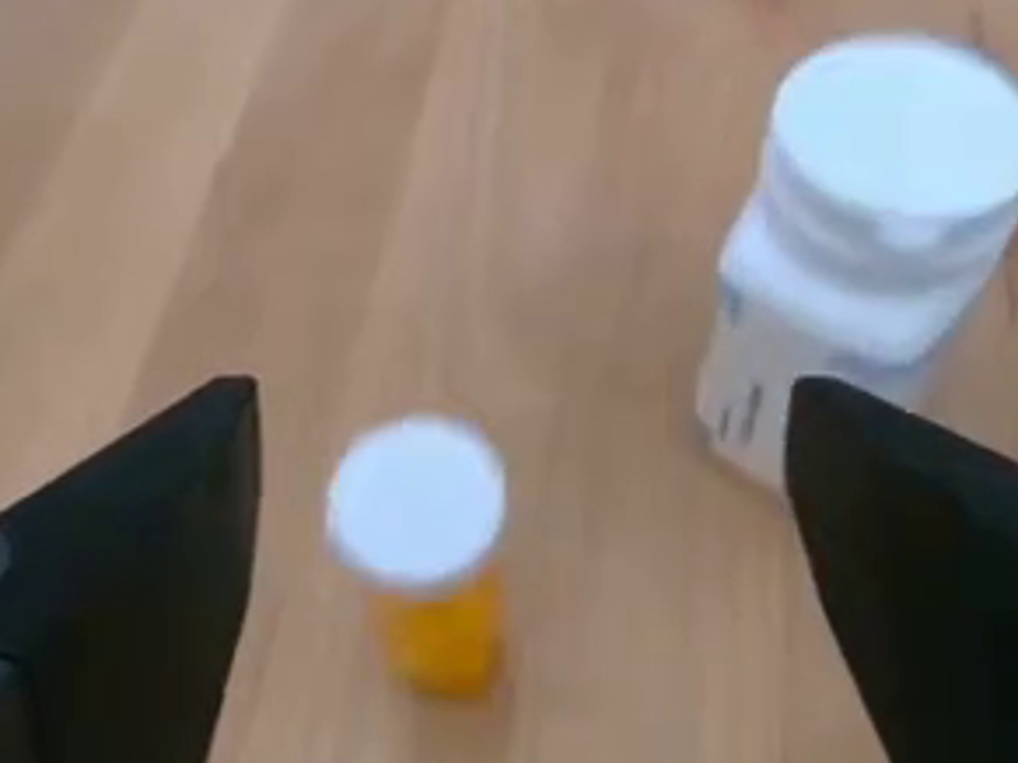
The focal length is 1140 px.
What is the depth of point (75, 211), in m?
0.289
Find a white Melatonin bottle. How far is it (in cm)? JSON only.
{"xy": [865, 257], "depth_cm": 17.1}
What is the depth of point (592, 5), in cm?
32.0
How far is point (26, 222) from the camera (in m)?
0.288
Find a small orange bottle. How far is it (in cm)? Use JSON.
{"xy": [421, 547], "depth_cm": 16.6}
